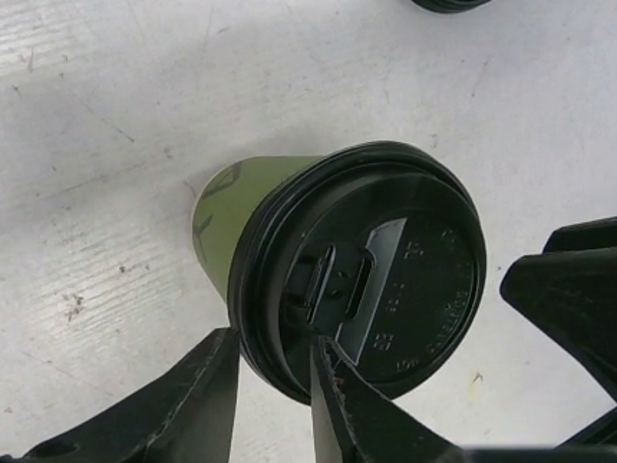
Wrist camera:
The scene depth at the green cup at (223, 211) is 8.6 in.
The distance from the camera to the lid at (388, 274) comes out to 6.8 in.
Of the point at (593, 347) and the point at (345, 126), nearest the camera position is the point at (593, 347).
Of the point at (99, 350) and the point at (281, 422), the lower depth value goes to the point at (99, 350).
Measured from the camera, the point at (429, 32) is 11.9 in away.
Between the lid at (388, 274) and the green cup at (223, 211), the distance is 3.0 in.
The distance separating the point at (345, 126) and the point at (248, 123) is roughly 2.1 in.
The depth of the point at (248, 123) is 10.6 in.
